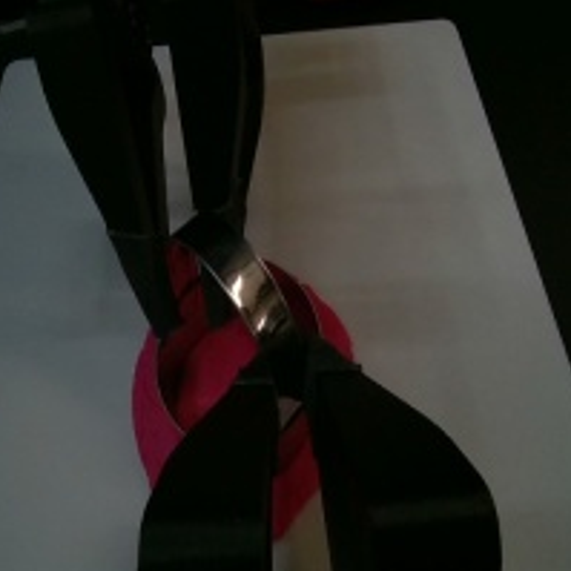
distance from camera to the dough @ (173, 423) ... 13.1 cm.
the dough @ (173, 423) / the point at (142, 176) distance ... 5.4 cm.
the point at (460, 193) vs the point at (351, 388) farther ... The point at (460, 193).
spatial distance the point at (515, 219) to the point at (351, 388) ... 11.7 cm.
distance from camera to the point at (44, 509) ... 13.8 cm.
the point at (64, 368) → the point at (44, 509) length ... 3.8 cm.
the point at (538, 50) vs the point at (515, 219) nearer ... The point at (515, 219).
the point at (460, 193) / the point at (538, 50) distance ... 8.6 cm.
